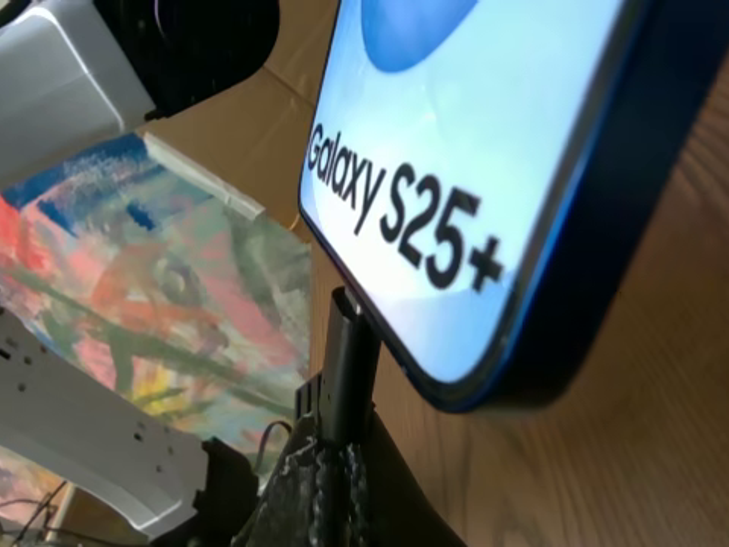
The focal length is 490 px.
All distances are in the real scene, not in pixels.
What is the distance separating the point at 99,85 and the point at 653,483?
34.6cm

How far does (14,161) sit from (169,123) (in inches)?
24.74

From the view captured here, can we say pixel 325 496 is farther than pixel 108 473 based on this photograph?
No

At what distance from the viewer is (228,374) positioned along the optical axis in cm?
115.6

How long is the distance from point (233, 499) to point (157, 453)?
0.076m

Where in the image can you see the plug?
(351, 357)

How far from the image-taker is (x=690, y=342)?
1.046ft

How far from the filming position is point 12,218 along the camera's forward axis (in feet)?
2.791

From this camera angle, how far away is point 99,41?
0.559 ft

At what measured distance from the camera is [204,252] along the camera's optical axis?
36.87 inches

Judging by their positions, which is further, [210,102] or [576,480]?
[210,102]

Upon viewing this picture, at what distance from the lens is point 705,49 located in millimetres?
36

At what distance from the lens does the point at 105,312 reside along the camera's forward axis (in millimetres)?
1013

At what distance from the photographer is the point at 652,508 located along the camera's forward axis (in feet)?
0.945

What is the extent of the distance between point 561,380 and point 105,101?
0.650 feet

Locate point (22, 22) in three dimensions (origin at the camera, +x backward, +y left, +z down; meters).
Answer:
(-0.165, 0.123, -0.090)

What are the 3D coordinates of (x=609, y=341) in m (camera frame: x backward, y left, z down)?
(-0.359, -0.171, 0.047)

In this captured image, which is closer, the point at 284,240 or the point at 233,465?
the point at 233,465
